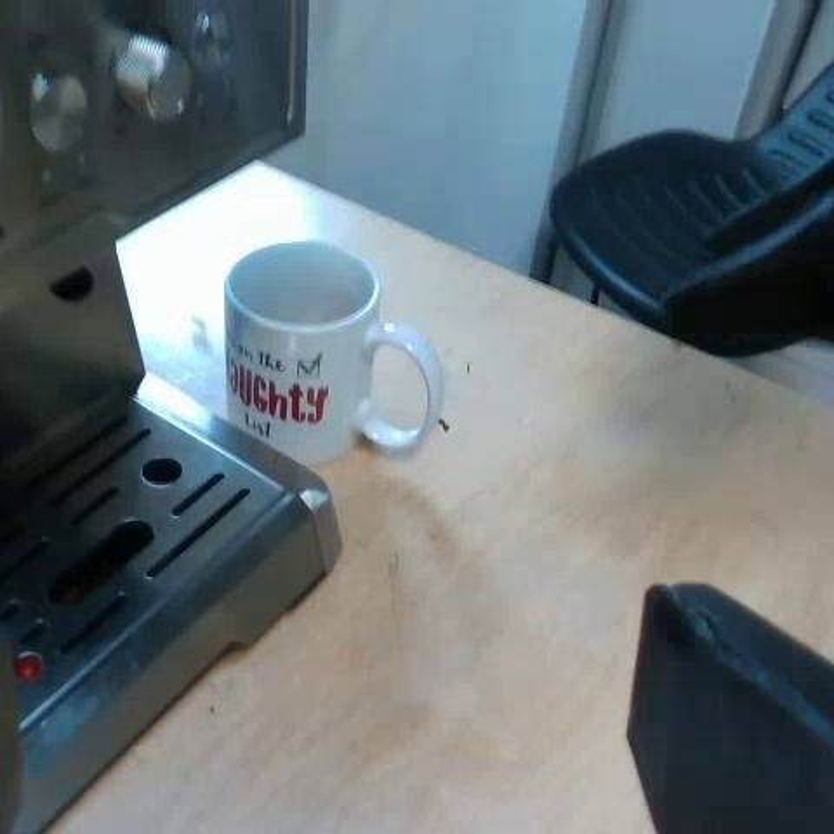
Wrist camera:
Operator: Do you know how wide the white mug at (297, 351) is in millimeters? A rough figure will do. Digits only.
Robot: 108
Operator: Tell me the distance from the viewpoint to the white mug at (297, 351). Use millimeters. A rough figure will do. Digits only.
Robot: 517
Operator: How far from the camera would you say the pale wooden counter at (522, 574) is in millimeters? A rough figure will do. Digits only.
Robot: 525
